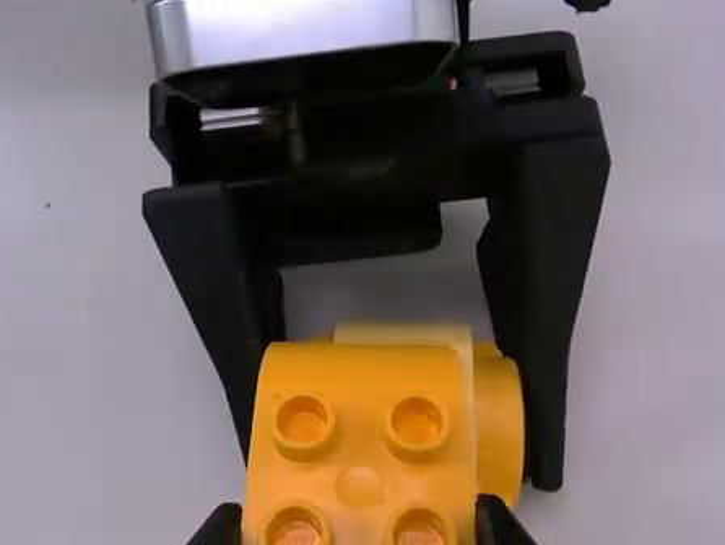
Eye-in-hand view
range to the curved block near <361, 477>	9 cm
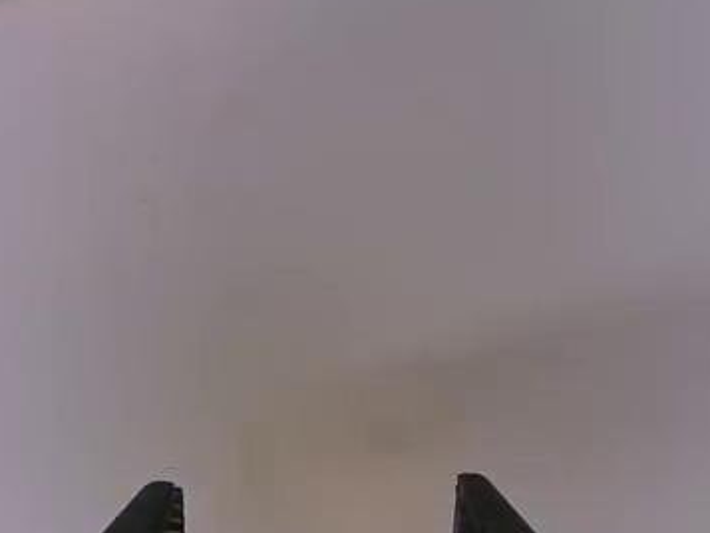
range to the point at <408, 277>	11 cm
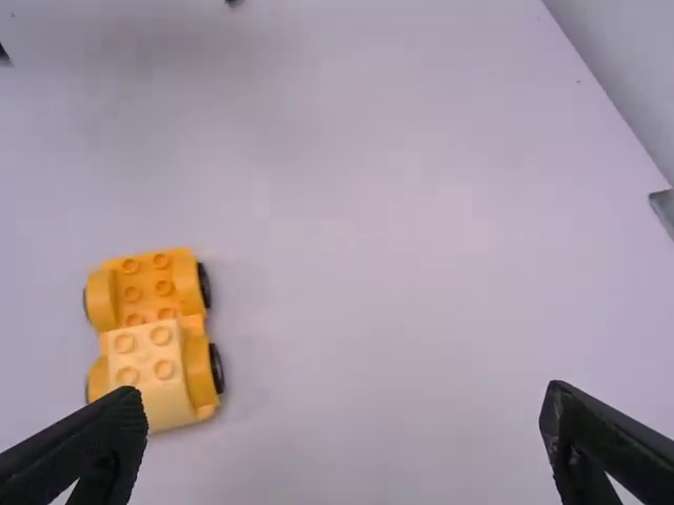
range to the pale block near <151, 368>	19 cm
